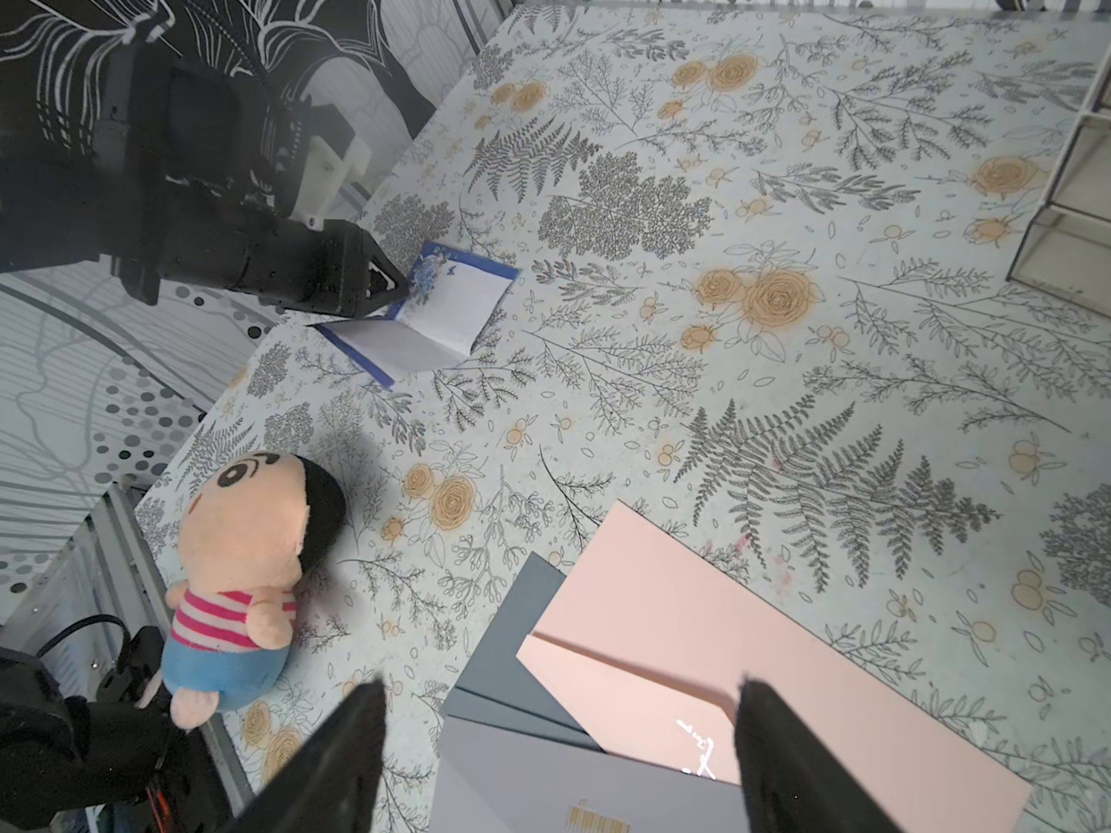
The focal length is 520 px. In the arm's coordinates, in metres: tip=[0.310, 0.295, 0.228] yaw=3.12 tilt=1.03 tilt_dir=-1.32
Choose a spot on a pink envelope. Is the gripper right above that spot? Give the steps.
Pink envelope: at (652, 635)
Where the gripper would land: (728, 722)
Gap right in the picture ≈ -0.036 m
Gap up in the picture ≈ 0.040 m
Picture right, in the arm's axes = (cos(yaw), sin(yaw)) = (cos(3.12), sin(3.12)) = (-1.000, 0.022)
Picture up, in the arm's axes = (-sin(yaw), cos(yaw)) = (-0.022, -1.000)
Move = gap right × picture right + gap up × picture up = -0.036 × (-1.000, 0.022) + 0.040 × (-0.022, -1.000) = (0.035, -0.041) m
Target = tip + move = (0.310, 0.295) + (0.035, -0.041) = (0.345, 0.254) m
Length of the move = √(0.035² + (-0.041)²) = 0.054 m
Lined up (within 0.02 m)? 0.054 ≥ 0.02, so no
